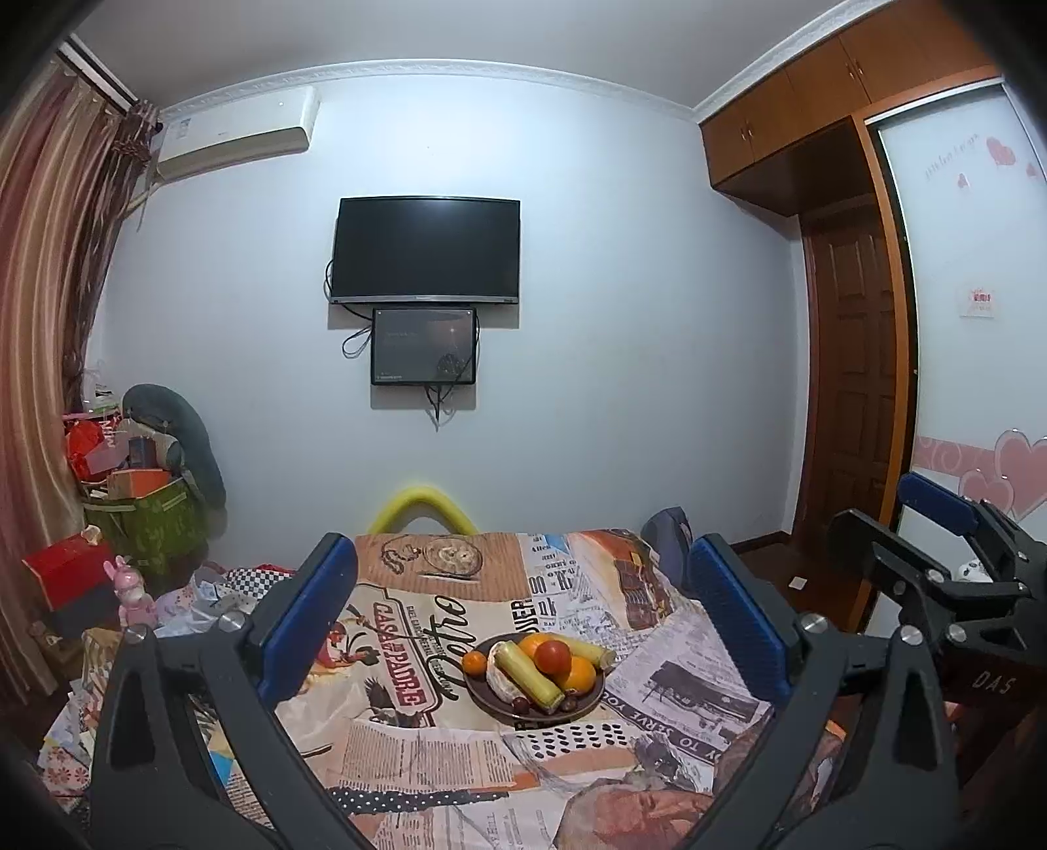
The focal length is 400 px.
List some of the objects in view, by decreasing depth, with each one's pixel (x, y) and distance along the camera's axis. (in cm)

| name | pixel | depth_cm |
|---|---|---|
| brown wooden door | [852, 394] | 157.8 |
| brown wooden door | [728, 150] | 148.3 |
| black television | [390, 249] | 135.1 |
| orange fruit | [474, 663] | 45.6 |
| orange fruit | [580, 679] | 43.5 |
| orange fruit | [552, 658] | 43.1 |
| brown round plate | [480, 692] | 42.8 |

